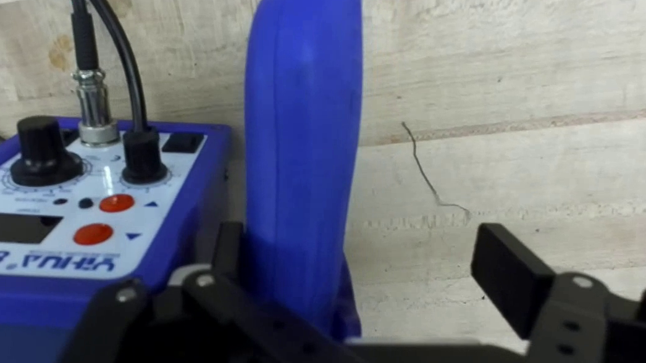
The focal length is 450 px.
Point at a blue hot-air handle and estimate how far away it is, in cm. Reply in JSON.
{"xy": [304, 150], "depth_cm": 13.4}
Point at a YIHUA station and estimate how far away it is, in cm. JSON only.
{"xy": [41, 257], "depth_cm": 13.5}
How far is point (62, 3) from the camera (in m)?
0.215
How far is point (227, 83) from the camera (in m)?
0.228
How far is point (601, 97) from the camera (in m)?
0.219
